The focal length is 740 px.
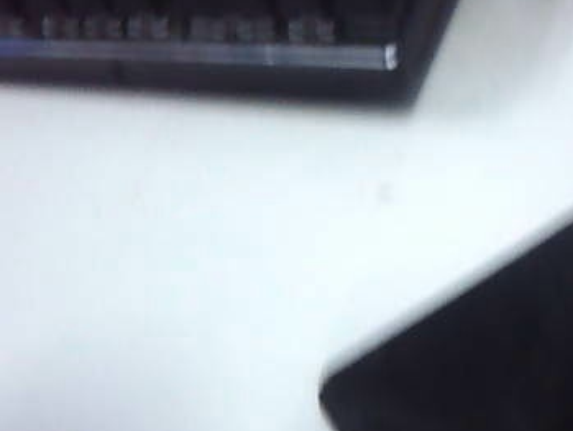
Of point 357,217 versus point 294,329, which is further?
point 357,217

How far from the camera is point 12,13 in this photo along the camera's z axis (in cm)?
28.7

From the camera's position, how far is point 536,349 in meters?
0.17

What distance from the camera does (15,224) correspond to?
0.861 feet

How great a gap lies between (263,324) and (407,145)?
0.07m

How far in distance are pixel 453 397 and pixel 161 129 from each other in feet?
0.50

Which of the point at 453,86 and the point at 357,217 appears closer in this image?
the point at 357,217

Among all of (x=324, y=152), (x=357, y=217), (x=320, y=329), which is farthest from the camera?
(x=324, y=152)

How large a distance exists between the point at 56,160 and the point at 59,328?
0.252 ft

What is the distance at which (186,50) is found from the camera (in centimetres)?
25.3

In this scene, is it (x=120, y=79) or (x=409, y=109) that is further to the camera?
(x=120, y=79)

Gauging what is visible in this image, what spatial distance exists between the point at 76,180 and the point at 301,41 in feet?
0.31

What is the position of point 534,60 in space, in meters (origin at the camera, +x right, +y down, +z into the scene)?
(0.082, -0.052, 0.245)

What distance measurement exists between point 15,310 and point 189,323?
5.8 cm

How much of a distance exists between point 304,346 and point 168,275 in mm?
53

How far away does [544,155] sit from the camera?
21.5 cm

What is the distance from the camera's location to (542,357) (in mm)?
169

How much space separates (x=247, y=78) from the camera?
0.828ft

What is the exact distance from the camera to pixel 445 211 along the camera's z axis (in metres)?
0.21

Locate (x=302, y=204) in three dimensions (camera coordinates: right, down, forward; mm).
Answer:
(5, -3, 230)

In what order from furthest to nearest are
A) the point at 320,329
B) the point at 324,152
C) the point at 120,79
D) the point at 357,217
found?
the point at 120,79 → the point at 324,152 → the point at 357,217 → the point at 320,329

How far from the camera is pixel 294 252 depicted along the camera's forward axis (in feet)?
0.71

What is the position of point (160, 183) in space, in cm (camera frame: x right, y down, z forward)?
(-4.1, -1.0, 25.6)
